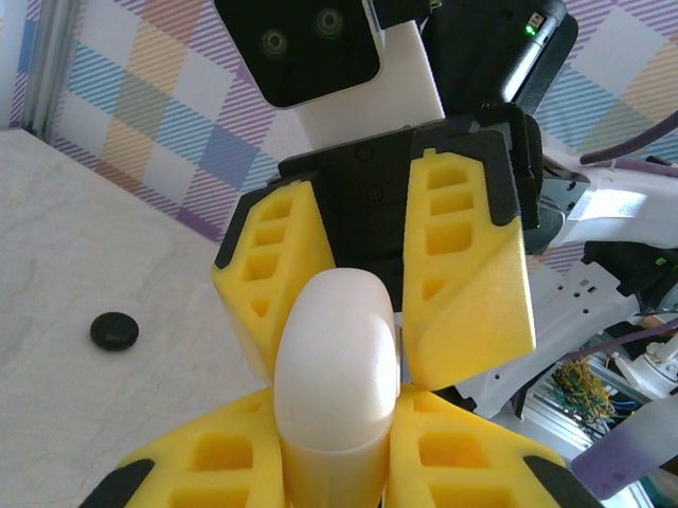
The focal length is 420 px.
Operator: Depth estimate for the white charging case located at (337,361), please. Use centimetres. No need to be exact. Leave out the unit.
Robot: 6
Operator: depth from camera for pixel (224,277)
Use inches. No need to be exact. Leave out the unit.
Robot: 4
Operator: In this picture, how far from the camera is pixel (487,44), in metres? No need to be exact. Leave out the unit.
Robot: 0.19
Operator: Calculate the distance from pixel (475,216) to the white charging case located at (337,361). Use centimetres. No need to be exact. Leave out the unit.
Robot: 5
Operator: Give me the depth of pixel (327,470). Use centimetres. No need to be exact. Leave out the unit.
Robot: 6
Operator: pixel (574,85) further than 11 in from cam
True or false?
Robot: True.
